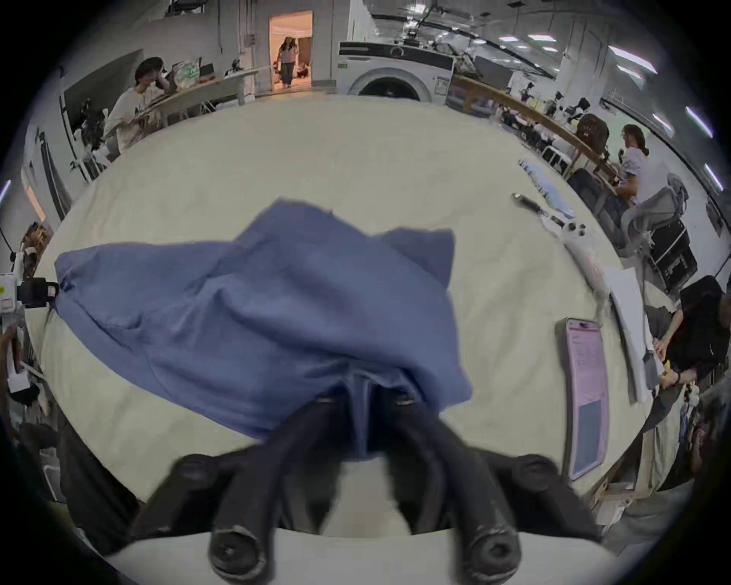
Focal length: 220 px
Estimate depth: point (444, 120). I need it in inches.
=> The camera is 18.6 in from point (444, 120).
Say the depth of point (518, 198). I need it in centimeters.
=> Depth: 25.3 cm.
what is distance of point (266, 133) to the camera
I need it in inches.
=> About 12.6 in.
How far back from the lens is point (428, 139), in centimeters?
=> Close to 33.7 cm.
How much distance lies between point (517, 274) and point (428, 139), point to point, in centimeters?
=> 31.7 cm
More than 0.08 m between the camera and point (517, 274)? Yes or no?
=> yes
